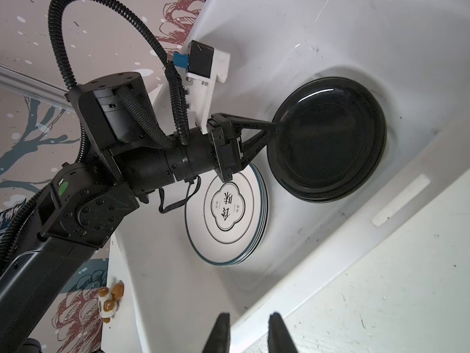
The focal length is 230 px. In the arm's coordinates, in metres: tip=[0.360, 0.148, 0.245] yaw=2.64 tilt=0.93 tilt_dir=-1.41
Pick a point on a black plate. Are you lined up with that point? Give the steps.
Black plate: at (327, 147)
Where the gripper would land if lowered straight down: (322, 292)
Error right in the picture: about -0.030 m, after correcting for the viewing angle (in raw pixels, the point is right of the landing spot)
Error up in the picture: about 0.148 m
Picture right, in the arm's axes = (cos(yaw), sin(yaw)) = (cos(2.64), sin(2.64)) = (-0.877, 0.481)
Picture up, in the arm's axes = (-sin(yaw), cos(yaw)) = (-0.481, -0.877)
Move = error right * picture right + error up * picture up = -0.030 * (-0.877, 0.481) + 0.148 * (-0.481, -0.877) = (-0.045, -0.144) m
New position = tip + move = (0.360, 0.148) + (-0.045, -0.144) = (0.315, 0.004) m
Distance to move = sqrt((-0.045)^2 + (-0.144)^2) = 0.151 m
Lined up (within 0.02 m)? 0.151 >= 0.02, so no
